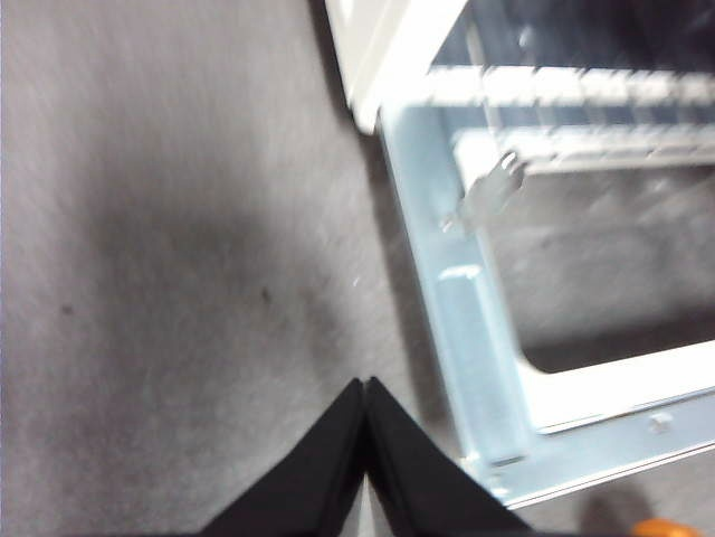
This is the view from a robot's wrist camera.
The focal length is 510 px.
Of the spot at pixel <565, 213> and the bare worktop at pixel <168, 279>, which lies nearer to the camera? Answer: The bare worktop at pixel <168, 279>.
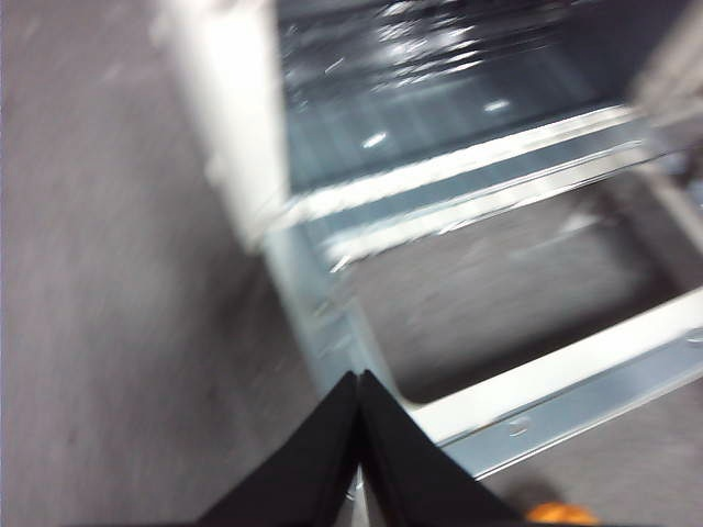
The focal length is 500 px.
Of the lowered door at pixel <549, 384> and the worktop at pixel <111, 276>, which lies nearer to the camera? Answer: The lowered door.
